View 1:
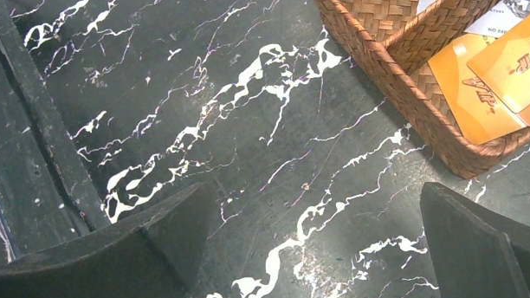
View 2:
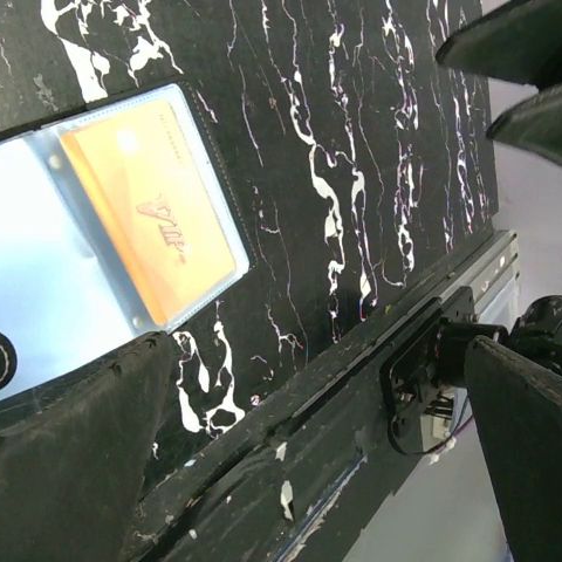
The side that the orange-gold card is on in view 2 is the left.
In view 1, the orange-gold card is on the right.
